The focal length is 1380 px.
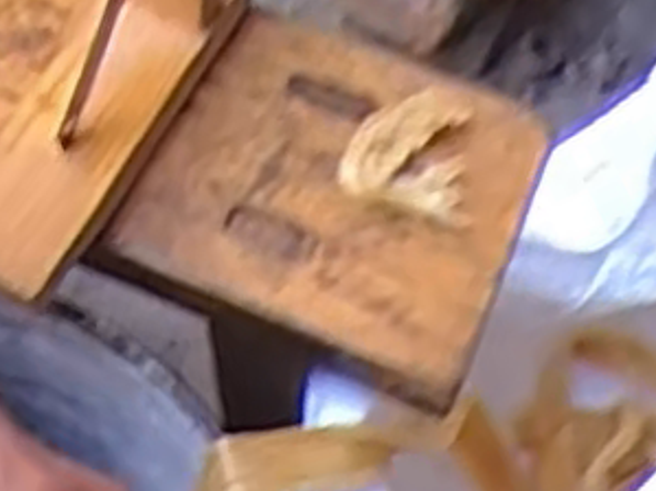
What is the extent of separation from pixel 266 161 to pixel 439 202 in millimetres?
64

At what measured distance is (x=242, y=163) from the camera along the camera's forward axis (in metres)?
0.496

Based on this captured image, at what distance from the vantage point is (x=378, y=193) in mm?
492

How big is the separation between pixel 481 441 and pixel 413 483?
3.9 centimetres

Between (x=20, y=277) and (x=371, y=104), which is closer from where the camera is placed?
(x=20, y=277)

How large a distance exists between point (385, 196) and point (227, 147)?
2.33 inches

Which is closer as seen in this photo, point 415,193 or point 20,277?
point 20,277

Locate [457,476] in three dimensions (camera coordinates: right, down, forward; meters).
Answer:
(0.064, 0.114, 0.685)

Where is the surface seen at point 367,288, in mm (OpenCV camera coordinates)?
(14, 15, 479)

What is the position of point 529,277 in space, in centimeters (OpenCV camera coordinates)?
(9.0, 1.4, 62.3)

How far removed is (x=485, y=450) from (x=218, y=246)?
0.256 m

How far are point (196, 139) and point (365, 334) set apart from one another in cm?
9.4

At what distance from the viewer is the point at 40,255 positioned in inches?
17.81

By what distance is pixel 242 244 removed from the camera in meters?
0.481

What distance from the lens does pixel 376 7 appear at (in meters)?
0.899

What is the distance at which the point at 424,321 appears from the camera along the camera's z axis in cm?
47.2

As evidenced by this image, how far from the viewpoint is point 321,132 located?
1.670 ft

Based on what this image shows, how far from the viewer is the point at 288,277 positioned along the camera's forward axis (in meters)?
0.474

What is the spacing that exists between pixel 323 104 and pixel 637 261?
0.191 metres

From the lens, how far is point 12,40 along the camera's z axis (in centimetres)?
51.3
